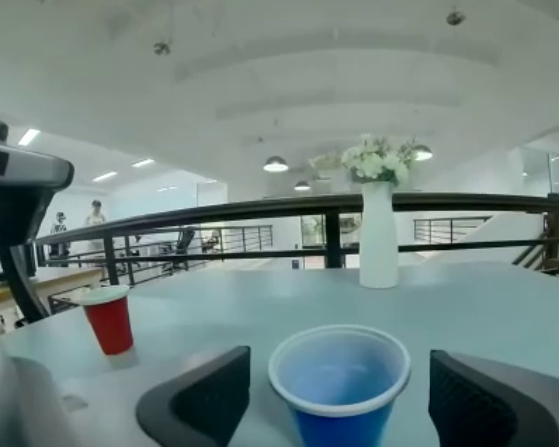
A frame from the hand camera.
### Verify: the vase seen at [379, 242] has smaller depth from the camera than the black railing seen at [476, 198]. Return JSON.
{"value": true}

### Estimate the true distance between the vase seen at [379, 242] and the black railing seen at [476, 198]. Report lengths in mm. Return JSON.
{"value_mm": 680}

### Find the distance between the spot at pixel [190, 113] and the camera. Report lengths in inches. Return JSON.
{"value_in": 163.2}

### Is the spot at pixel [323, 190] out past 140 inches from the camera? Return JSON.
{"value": true}

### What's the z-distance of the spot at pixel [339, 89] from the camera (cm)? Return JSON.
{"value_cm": 380.6}

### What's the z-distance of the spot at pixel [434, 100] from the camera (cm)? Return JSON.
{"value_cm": 342.2}

